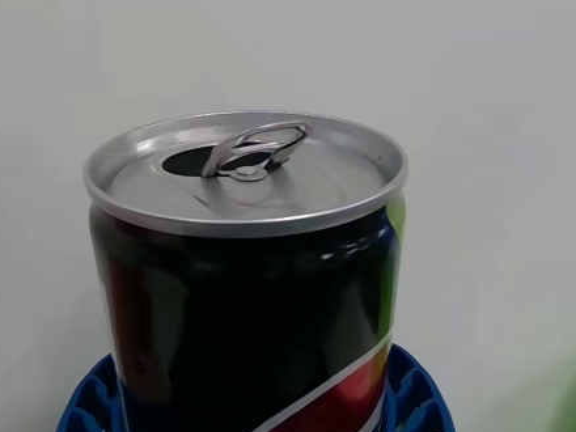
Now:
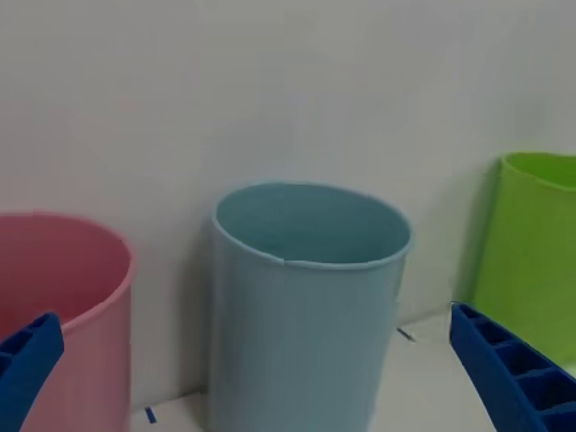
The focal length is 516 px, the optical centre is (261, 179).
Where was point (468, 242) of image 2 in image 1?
out of view
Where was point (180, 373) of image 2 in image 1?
out of view
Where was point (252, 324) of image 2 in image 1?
out of view
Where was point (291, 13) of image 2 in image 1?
[285, 91]
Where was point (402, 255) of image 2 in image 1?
out of view
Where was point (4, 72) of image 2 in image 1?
out of view
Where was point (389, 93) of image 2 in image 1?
[452, 238]
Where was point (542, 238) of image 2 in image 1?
out of view
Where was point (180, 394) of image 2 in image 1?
out of view
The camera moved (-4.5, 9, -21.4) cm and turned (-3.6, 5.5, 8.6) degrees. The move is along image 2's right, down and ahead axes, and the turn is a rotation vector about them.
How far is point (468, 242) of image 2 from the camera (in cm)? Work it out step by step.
In image 1: out of view, so can't triangulate
Depth ≈ 68.4 cm
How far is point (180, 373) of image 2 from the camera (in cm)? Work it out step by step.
In image 1: out of view, so can't triangulate
Depth ≈ 52.2 cm
